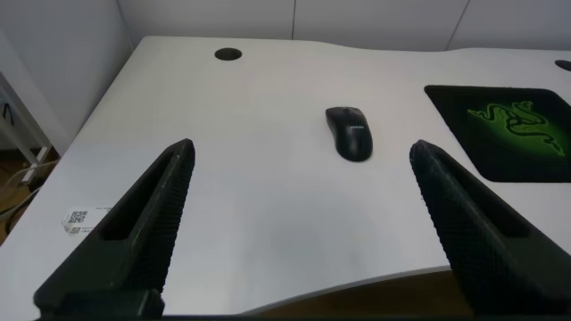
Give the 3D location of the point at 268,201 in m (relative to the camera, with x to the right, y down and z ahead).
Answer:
(-0.014, 0.052, 0.360)

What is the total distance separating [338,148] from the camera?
1.400 ft

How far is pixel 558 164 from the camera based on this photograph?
438mm

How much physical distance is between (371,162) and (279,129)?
149 millimetres

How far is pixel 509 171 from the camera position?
42.1 cm

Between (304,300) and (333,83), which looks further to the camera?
(333,83)

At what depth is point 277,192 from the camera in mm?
370

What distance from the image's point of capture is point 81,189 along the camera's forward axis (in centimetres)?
35.6

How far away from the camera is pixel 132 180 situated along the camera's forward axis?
14.56 inches

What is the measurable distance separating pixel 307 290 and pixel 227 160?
201 mm

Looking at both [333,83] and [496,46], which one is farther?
[496,46]

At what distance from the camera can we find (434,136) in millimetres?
467

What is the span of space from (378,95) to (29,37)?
1.737 ft

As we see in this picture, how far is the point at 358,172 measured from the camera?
0.40 meters

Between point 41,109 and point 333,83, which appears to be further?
point 333,83

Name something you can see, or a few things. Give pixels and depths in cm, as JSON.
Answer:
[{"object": "QR sticker", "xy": [79, 219], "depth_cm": 32.3}]

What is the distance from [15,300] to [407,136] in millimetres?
519

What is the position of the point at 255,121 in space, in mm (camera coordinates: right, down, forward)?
(-39, -61, 468)
